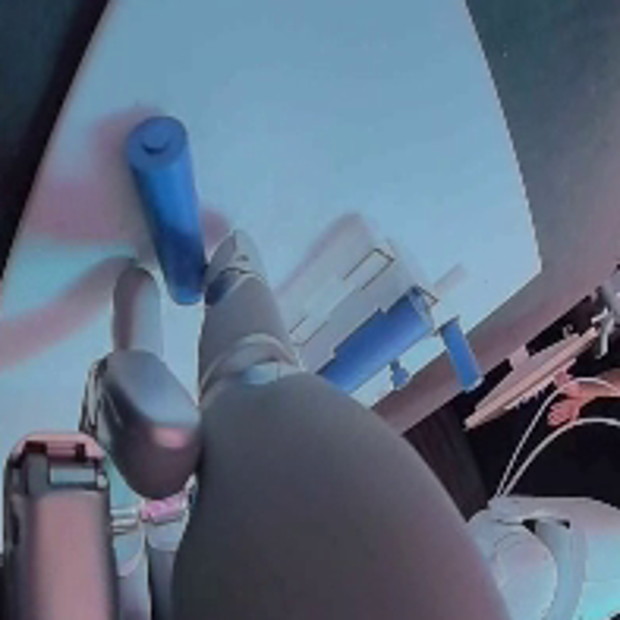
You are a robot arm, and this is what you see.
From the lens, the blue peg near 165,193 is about 9.6 cm away.
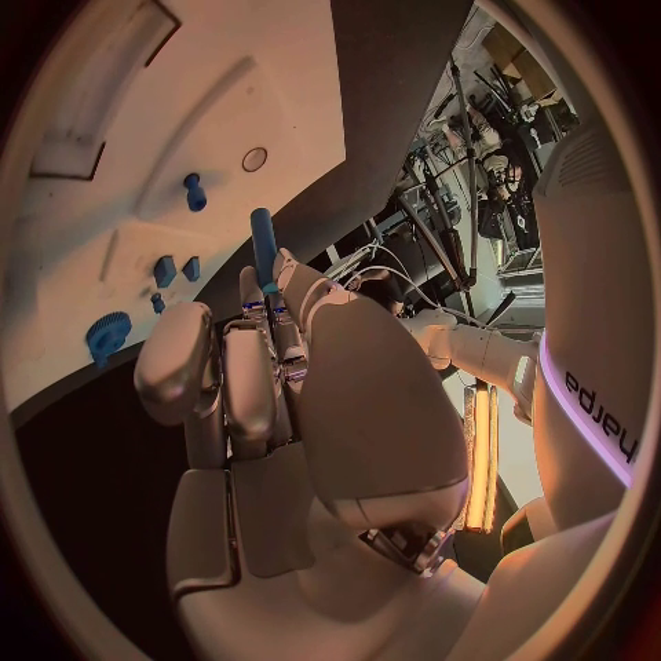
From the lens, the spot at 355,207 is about 41.5 cm away.
